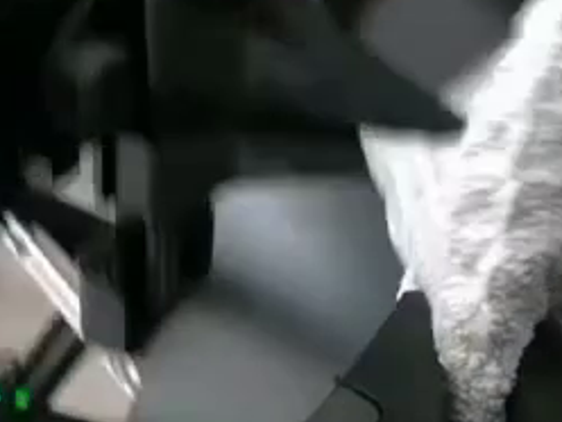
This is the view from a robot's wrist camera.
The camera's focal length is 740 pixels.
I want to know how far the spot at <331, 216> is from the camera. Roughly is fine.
378mm
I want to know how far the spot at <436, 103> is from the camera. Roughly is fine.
199mm
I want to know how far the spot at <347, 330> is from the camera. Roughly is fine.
321mm
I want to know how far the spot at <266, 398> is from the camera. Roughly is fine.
354mm
